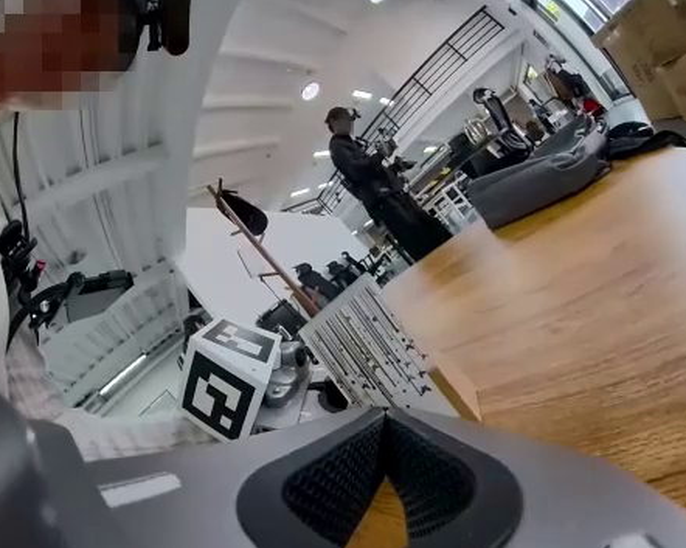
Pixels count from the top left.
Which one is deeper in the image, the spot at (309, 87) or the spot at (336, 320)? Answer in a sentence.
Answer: That would be the spot at (309, 87).
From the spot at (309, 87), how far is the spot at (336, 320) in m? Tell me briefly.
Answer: ~6.686 metres
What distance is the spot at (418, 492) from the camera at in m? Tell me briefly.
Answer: 0.063 metres.
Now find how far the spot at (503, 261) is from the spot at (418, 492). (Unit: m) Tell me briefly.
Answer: 0.381 metres
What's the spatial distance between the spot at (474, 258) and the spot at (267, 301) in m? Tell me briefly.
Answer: Straight line: 3.372 metres.
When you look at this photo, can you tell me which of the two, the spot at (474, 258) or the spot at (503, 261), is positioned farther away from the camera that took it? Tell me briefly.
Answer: The spot at (474, 258).
